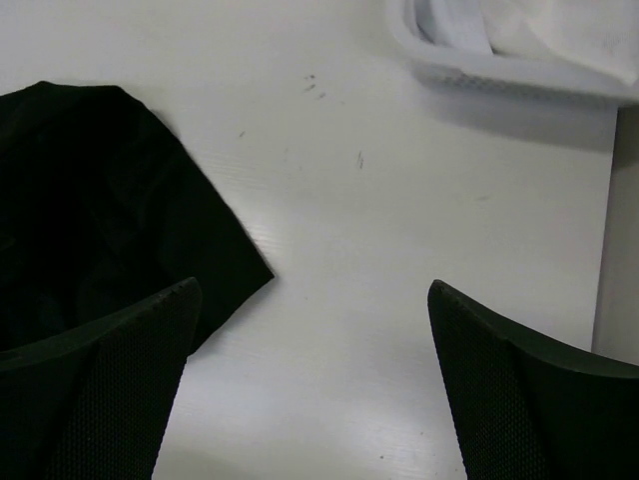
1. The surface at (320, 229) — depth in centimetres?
36.8 cm
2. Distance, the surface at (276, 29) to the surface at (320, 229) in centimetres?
20.8 cm
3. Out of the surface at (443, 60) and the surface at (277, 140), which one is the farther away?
The surface at (277, 140)
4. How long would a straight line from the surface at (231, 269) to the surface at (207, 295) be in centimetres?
3.2 cm
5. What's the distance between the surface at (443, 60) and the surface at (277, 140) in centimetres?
17.0 cm
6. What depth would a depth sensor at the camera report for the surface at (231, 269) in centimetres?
35.2 cm
